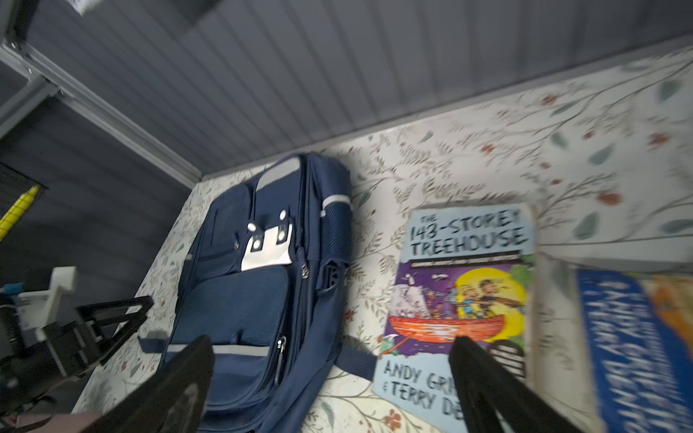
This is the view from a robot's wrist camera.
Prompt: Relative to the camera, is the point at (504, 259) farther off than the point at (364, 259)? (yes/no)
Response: no

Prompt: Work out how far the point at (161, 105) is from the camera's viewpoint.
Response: 58.2 centimetres

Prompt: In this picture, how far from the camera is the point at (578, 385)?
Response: 18.9 centimetres

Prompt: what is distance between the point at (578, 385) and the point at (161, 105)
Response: 81.4 centimetres

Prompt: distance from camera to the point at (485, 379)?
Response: 8.0 centimetres

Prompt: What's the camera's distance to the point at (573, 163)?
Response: 26.4 centimetres

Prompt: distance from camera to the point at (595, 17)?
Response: 26.9 centimetres

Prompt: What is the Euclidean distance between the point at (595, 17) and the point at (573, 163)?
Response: 15.5 centimetres

